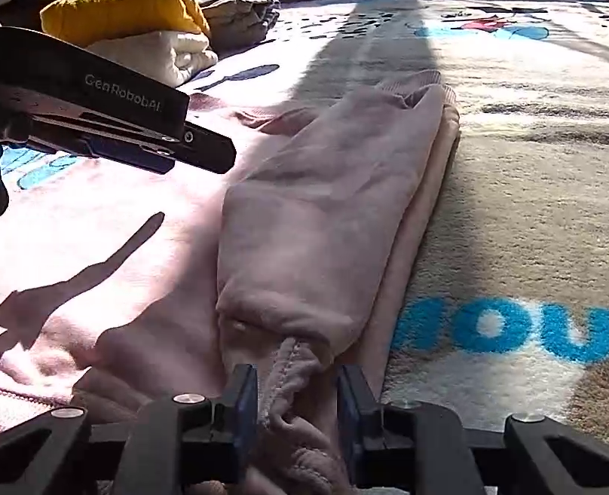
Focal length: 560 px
In camera coordinates, the spot at pixel (225, 335) has a depth of 178 mm.
The camera sees the spot at pixel (41, 180) at a depth of 387 mm.
The camera's distance to the spot at pixel (16, 350) comes out to 210 mm.
In camera coordinates, the spot at pixel (7, 172) has a depth of 422 mm.
Measured from the camera, the spot at pixel (570, 280) is 202 mm away.
The camera depth at the spot at pixel (128, 294) is 235 mm.
The distance from the camera to the spot at pixel (92, 203) is 326 mm.
